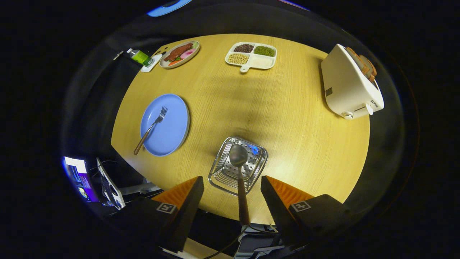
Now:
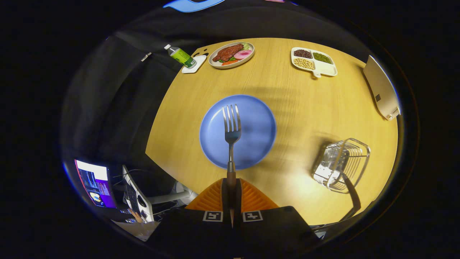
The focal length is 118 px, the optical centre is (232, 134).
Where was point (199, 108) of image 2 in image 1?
[145, 105]
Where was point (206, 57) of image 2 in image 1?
[162, 56]
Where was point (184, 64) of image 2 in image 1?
[143, 64]
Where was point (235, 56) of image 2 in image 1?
[181, 55]
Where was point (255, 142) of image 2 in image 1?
[174, 135]
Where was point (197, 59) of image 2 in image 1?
[155, 58]
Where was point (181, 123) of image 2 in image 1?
[133, 119]
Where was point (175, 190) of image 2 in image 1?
[144, 181]
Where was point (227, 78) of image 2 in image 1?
[168, 77]
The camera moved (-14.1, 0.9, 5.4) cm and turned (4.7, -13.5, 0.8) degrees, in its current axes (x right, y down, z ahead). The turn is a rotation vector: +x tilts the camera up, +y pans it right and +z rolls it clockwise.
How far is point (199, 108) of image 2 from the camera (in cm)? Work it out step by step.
In image 1: (145, 105)
Lens distortion: too large to triangulate
Depth by eye ≈ 39.0 cm
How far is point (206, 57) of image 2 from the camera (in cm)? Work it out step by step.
In image 1: (162, 56)
Lens distortion: too large to triangulate
Depth by eye ≈ 45.9 cm
